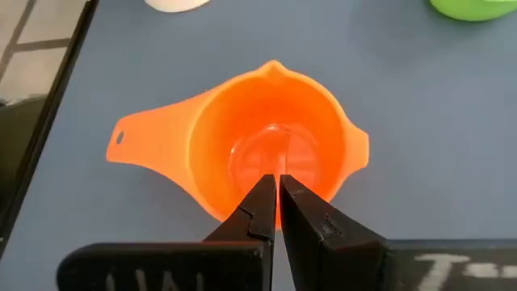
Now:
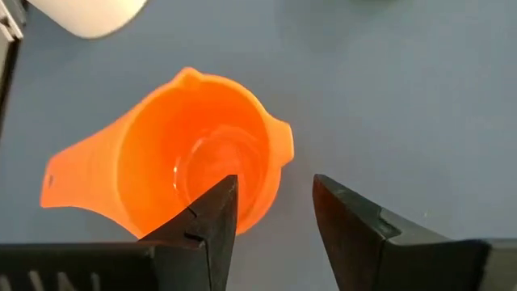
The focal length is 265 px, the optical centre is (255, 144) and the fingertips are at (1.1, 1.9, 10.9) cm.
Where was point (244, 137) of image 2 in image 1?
[305, 135]
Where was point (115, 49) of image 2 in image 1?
[189, 29]
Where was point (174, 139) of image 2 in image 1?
[242, 123]
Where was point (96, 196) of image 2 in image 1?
[165, 161]
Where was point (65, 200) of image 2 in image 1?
[133, 158]
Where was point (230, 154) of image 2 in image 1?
[287, 149]
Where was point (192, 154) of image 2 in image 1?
[251, 141]
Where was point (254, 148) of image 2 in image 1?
[311, 148]
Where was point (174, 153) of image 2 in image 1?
[236, 137]
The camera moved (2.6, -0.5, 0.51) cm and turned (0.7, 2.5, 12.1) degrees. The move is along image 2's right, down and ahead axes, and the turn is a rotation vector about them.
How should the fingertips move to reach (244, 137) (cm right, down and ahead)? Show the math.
Same point in image 1: (305, 135)
Lens distortion: small
Without the rotation = (305, 135) rotated by (-0.7, -2.5, -12.1) degrees = (291, 129)
Disparity in x = 291 - 244 = 47 px
Pixels from centre = 291 - 255 = 36 px
Depth = (focal length × move right - pixels from centre × move ahead) / disparity = (265 × 2.6 - 36 × 0.51) / 47 = (689 - 18.36) / 47 = 670.64 / 47 = 14.3 cm
Right of the camera = (x - centre x) × depth / focal length = (244 - 255) × 14.3 / 265 = -0.6 cm
Down from the camera = (y - centre y) × depth / focal length = (137 - 144) × 14.3 / 265 = -0.4 cm
From the fingertips = (right, down, depth) - fingertips = (-0.6, -0.4, 14.3) - (1.1, 1.9, 10.9) = (-1.7, -2.3, 3.4) cm
Between the fingers? no
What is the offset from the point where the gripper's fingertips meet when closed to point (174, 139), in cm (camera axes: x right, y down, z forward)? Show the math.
Same point in image 1: (242, 123)
Lens distortion: small
Without the rotation = (242, 123) rotated by (-0.7, -2.5, -12.1) degrees = (227, 131)
Disparity in x = 227 - 174 = 53 px
Pixels from centre = 227 - 255 = -28 px
Depth = (focal length × move right - pixels from centre × move ahead) / disparity = (265 × 2.6 - (-28) × 0.51) / 53 = (689 - (-14.28)) / 53 = 703.28 / 53 = 13.3 cm
Right of the camera = (x - centre x) × depth / focal length = (174 - 255) × 13.3 / 265 = -4.1 cm
Down from the camera = (y - centre y) × depth / focal length = (139 - 144) × 13.3 / 265 = -0.3 cm
From the fingertips = (right, down, depth) - fingertips = (-4.1, -0.3, 13.3) - (1.1, 1.9, 10.9) = (-5.2, -2.2, 2.4) cm
Between the fingers? no
